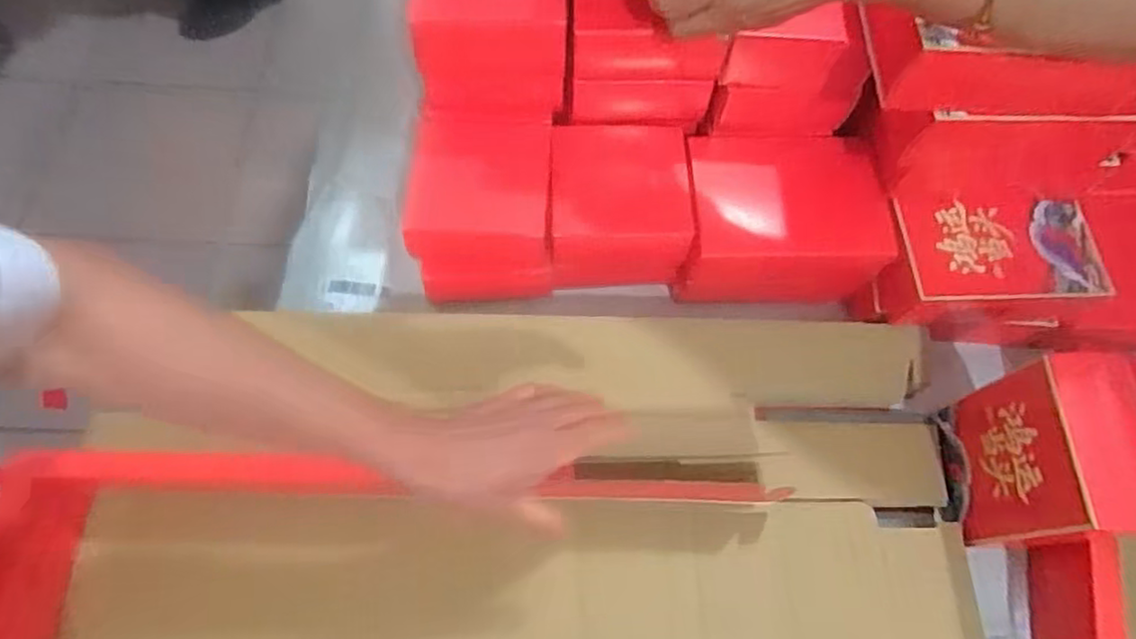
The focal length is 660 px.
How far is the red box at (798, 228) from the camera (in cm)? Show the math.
Endpoints: (695, 219), (892, 219)
Real size ≈ 18.7 cm
Apparent size = 892 - 695 = 197 px
Distance from the camera = focal length · real size / apparent size = 660 · 18.7 / 197 = 62.6 cm
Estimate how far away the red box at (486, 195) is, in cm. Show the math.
Endpoints: (480, 115), (479, 301)
Real size ≈ 17.3 cm
Apparent size = √((480 - 479)² + (301 - 115)²) = 186 px
Distance from the camera = focal length · real size / apparent size = 660 · 17.3 / 186 = 61.4 cm
